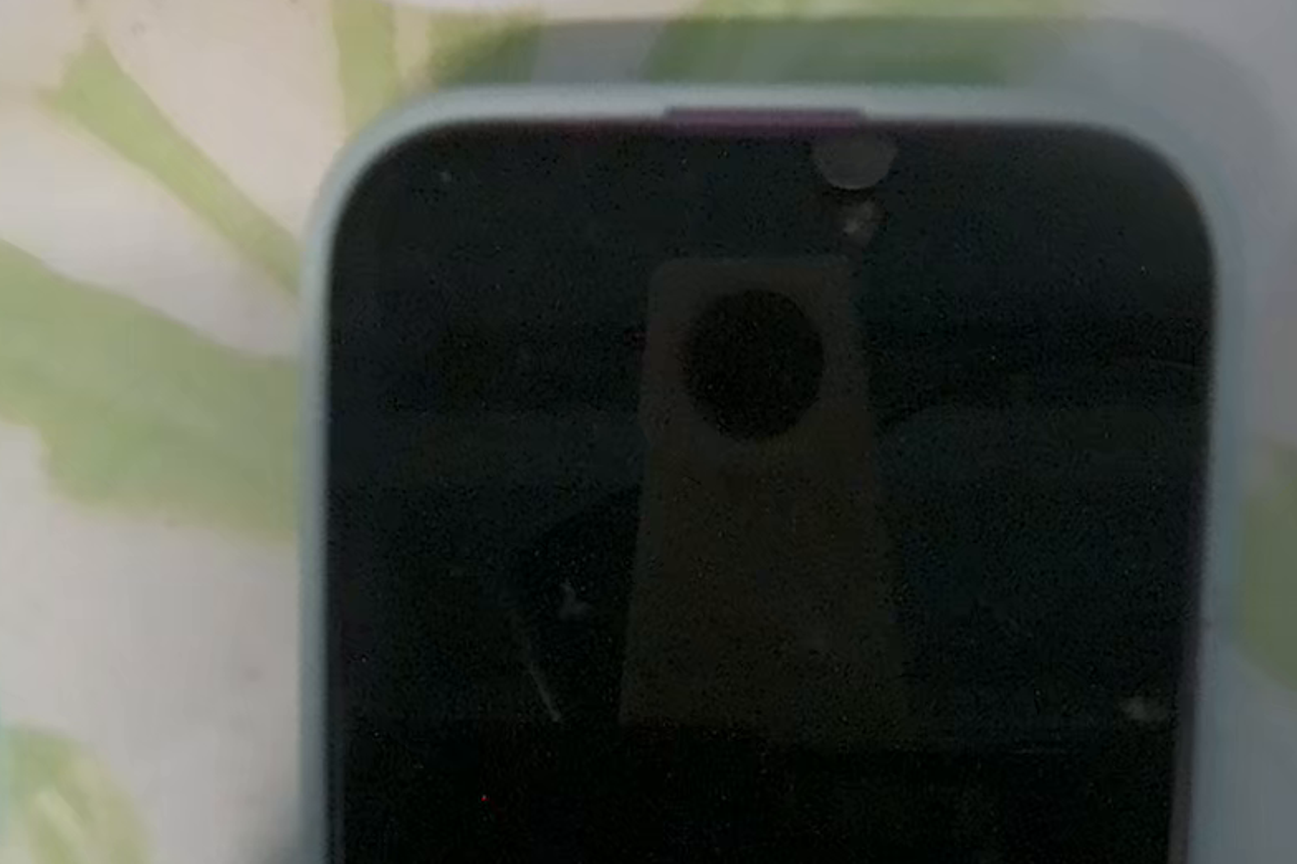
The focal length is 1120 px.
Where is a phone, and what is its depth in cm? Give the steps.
Location: (763, 414)
Edges: (311, 743), (1193, 749)
Size in pixels = sqrt((1193 - 311)^2 + (749 - 743)^2) = 882 px
Actual size ≈ 7.4 cm
Distance = focal length * actual size / size in pixels = 1120 * 7.4 / 882 = 9.4 cm
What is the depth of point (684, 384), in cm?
9.3
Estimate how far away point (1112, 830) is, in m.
0.092
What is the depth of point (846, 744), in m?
0.094
